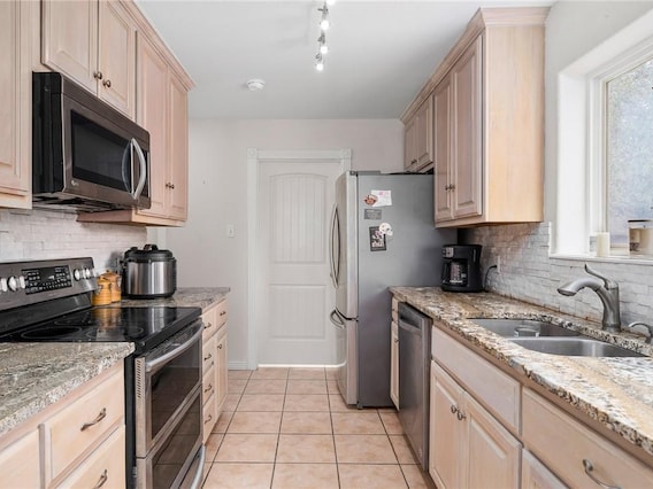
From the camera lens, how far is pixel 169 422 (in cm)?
146

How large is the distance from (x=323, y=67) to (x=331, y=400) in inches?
92.3

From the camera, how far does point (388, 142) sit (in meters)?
3.57

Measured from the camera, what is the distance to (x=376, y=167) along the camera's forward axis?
3.56 m

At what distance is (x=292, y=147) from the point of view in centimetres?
353

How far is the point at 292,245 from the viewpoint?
11.8 feet

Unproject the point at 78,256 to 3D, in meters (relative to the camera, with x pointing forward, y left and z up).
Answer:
(1.94, 1.30, -0.06)

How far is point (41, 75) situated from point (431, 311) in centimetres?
176

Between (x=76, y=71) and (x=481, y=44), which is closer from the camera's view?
(x=76, y=71)

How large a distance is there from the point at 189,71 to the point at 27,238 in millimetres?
1509

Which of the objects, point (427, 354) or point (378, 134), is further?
point (378, 134)

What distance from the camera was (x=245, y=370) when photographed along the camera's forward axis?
350 centimetres

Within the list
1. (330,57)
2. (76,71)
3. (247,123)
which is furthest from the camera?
(247,123)

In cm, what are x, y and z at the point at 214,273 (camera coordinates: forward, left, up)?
(350, 104, -27)

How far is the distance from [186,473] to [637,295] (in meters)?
1.93

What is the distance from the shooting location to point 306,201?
3597 millimetres

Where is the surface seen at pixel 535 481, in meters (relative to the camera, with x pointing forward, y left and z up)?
(1.00, -0.54, -0.61)

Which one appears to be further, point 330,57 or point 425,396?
point 330,57

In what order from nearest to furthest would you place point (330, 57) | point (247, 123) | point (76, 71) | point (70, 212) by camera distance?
point (76, 71) → point (70, 212) → point (330, 57) → point (247, 123)

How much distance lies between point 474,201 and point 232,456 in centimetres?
191

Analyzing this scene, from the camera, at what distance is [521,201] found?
1.96 meters

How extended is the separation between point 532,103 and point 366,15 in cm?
95

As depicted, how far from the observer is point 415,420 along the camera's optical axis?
2.06 meters
